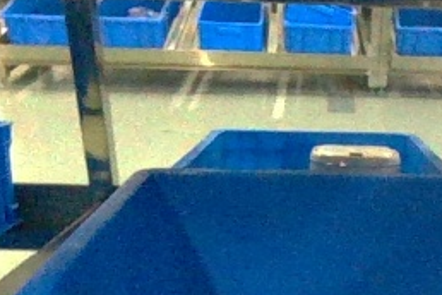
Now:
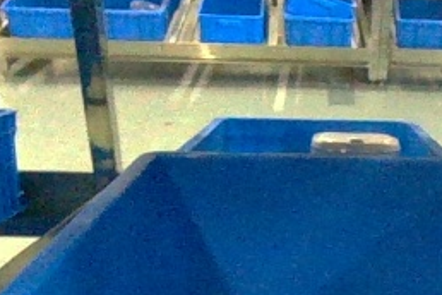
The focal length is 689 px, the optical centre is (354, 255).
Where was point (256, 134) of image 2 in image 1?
[254, 147]
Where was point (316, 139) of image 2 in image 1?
[315, 152]
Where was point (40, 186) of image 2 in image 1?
[35, 198]
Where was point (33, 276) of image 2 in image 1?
out of view
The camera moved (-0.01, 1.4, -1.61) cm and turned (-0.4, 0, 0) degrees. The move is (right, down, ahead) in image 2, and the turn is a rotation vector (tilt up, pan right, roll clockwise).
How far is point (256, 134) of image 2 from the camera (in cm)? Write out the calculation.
In image 1: (254, 147)
Lens distortion: small
With the camera's turn undone = (254, 147) rotated by (0.4, 0, 0) degrees = (254, 142)
Disparity in y = 142 - 134 = 8 px, too small to triangulate
Estimated depth: about 112.0 cm
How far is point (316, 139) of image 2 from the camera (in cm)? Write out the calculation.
In image 1: (315, 152)
Lens distortion: small
With the camera's turn undone = (315, 152) rotated by (0.4, 0, 0) degrees = (315, 147)
Disparity in y = 147 - 139 = 8 px, too small to triangulate
Estimated depth: about 101.6 cm
